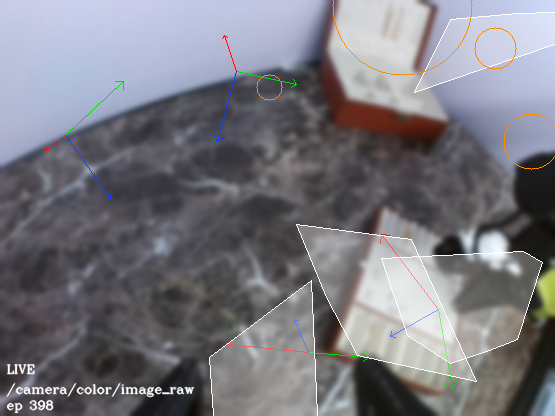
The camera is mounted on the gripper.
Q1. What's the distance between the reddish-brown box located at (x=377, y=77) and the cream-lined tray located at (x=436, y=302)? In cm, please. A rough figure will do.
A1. About 49 cm

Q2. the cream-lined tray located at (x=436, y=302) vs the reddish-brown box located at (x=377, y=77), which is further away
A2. The reddish-brown box

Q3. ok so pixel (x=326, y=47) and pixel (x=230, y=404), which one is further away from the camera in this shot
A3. Pixel (x=326, y=47)

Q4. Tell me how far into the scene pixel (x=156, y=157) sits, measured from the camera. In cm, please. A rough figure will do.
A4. About 40 cm

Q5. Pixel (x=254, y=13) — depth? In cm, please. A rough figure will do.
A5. About 46 cm

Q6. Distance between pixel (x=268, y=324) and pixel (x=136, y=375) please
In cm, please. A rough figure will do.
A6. About 15 cm

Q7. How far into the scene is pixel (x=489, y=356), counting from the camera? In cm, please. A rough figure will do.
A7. About 32 cm

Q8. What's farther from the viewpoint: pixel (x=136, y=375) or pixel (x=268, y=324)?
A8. Pixel (x=268, y=324)

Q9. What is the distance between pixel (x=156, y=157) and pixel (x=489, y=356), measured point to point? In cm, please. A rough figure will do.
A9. About 55 cm

